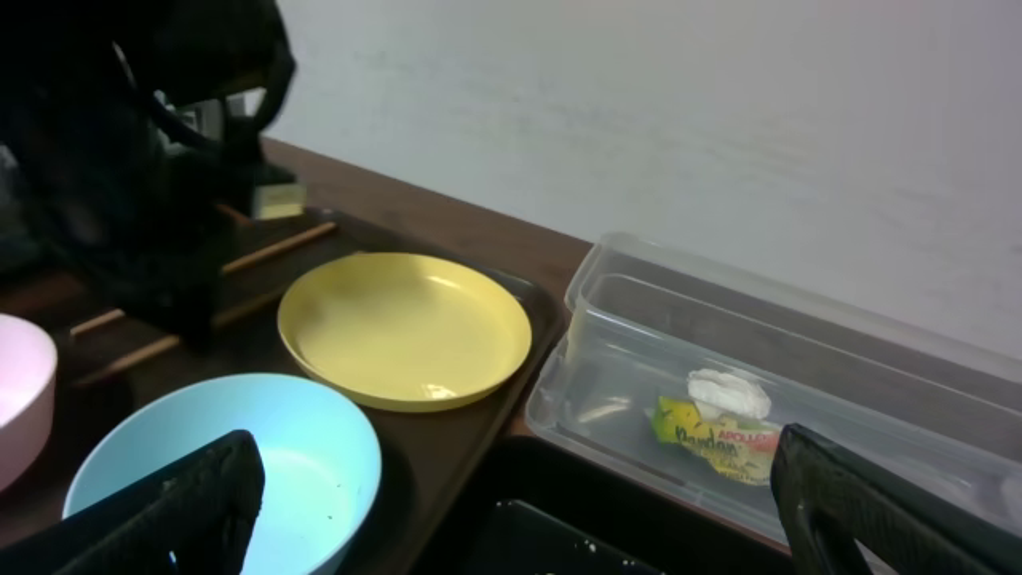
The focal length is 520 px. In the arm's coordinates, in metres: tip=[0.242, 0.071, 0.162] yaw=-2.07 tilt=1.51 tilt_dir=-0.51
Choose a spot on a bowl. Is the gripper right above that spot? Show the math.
Bowl: pixel (26, 344)
Spot straight below the gripper: below the image
Offset right in the image ≈ -0.229 m
Offset up in the image ≈ 0.148 m
Image right, in the arm's axes = (cos(yaw), sin(yaw)) = (cos(-2.07), sin(-2.07)) = (-0.479, -0.878)
Image up, in the arm's axes = (-sin(yaw), cos(yaw)) = (0.878, -0.479)
Move = offset right × image right + offset up × image up = -0.229 × (-0.479, -0.878) + 0.148 × (0.878, -0.479) = (0.240, 0.130) m
Target = tip + move = (0.242, 0.071) + (0.240, 0.130) = (0.482, 0.201) m
Length of the move = √(0.240² + 0.130²) = 0.273 m
Lined up (within 0.02 m)? 0.273 ≥ 0.02, so no
